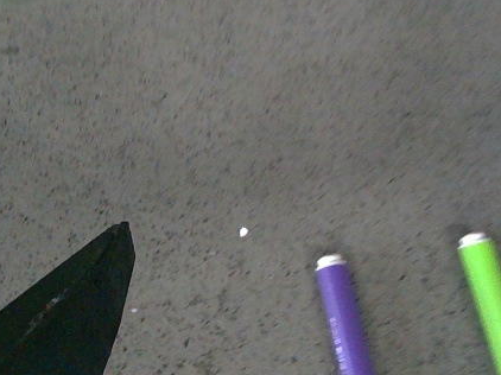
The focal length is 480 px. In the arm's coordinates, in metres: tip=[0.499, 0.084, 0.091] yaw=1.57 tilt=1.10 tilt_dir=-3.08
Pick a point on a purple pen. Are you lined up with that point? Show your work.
Purple pen: at (334, 277)
Where the gripper would land if lowered vertically: (317, 358)
Gap right in the picture: about 0.009 m
Gap up in the picture: about 0.034 m
Picture right, in the arm's axes = (cos(yaw), sin(yaw)) = (cos(1.57), sin(1.57)) = (0.001, 1.000)
Picture up, in the arm's axes = (-sin(yaw), cos(yaw)) = (-1.000, 0.001)
Move = gap right * picture right + gap up * picture up = 0.009 * (0.001, 1.000) + 0.034 * (-1.000, 0.001) = (-0.034, 0.009) m
Target = tip + move = (0.499, 0.084) + (-0.034, 0.009) = (0.465, 0.093) m
Length of the move = sqrt((-0.034)^2 + 0.009^2) = 0.035 m
Lined up (within 0.02 m)? 0.035 >= 0.02, so no
